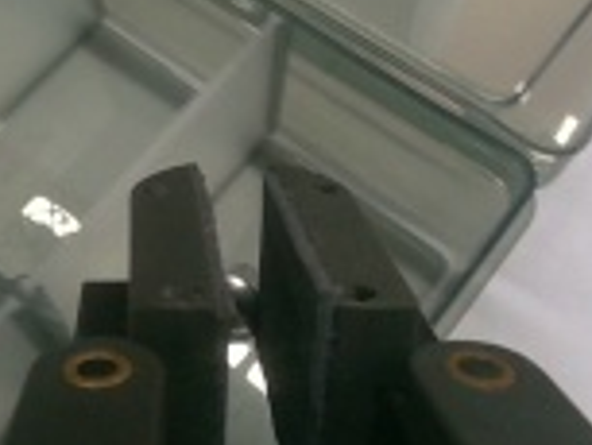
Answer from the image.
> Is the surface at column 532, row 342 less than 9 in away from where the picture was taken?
Yep.
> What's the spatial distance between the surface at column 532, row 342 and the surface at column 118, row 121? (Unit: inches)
About 3.7 in.
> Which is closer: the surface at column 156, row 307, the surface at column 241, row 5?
The surface at column 156, row 307.
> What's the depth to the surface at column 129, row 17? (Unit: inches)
About 7.4 in.
